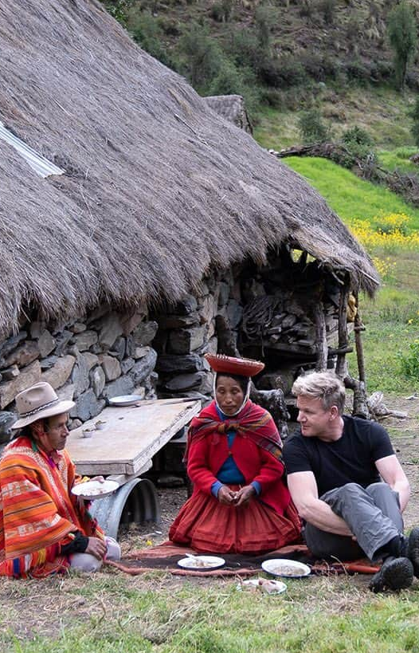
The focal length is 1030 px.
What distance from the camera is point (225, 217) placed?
914cm

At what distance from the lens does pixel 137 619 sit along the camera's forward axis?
4.16 m

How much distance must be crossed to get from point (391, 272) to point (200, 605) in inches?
678

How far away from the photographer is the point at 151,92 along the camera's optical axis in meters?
11.0

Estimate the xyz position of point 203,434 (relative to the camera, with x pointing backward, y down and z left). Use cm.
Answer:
(-555, 59, 3)

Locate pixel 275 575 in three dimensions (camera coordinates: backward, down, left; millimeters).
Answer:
(-4921, 1198, -317)

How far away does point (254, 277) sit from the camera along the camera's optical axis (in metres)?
11.5

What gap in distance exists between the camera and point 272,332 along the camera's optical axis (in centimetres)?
1138

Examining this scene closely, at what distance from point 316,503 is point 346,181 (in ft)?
78.3

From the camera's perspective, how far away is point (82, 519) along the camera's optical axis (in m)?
5.28

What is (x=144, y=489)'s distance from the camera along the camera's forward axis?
6.93 meters

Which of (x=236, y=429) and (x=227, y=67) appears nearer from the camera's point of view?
(x=236, y=429)

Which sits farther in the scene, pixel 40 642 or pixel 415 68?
pixel 415 68

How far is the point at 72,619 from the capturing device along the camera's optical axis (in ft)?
14.1

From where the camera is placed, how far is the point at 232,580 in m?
4.87

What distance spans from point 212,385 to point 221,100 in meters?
8.74

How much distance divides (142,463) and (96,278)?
4.37ft

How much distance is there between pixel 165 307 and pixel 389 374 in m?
5.66

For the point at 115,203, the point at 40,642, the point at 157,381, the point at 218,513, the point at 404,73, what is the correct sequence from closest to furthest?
1. the point at 40,642
2. the point at 218,513
3. the point at 115,203
4. the point at 157,381
5. the point at 404,73

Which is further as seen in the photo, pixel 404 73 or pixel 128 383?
pixel 404 73

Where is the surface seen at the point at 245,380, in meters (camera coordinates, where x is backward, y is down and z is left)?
(-5.52, 0.29, -0.20)

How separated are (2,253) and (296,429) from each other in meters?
5.21

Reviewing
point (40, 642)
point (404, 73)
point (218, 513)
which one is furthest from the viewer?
point (404, 73)
